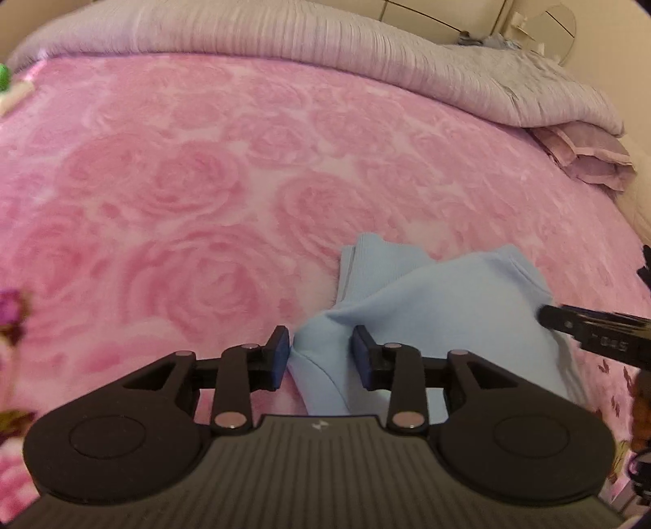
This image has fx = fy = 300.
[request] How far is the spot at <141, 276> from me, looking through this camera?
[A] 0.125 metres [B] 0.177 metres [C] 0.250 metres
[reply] B
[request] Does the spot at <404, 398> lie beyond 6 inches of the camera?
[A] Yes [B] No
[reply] B
